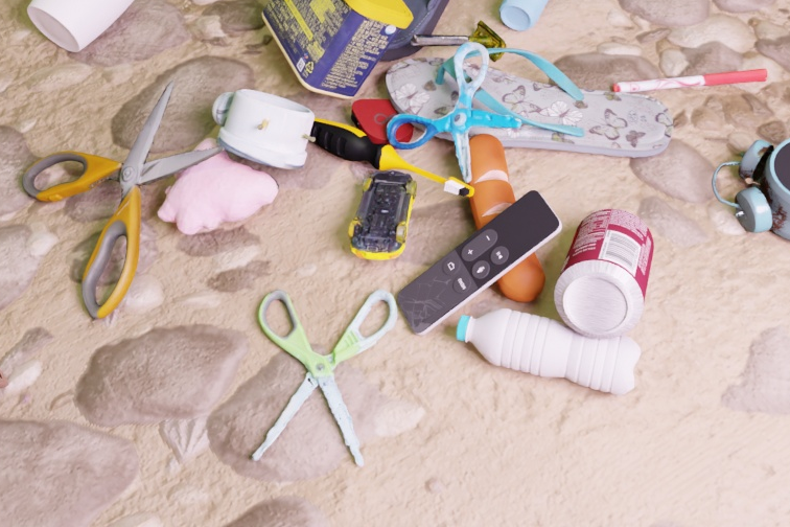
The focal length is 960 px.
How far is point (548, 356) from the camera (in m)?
0.705
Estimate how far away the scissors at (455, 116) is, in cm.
84.5
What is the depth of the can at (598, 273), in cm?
73.2
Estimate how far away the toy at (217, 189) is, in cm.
85.3
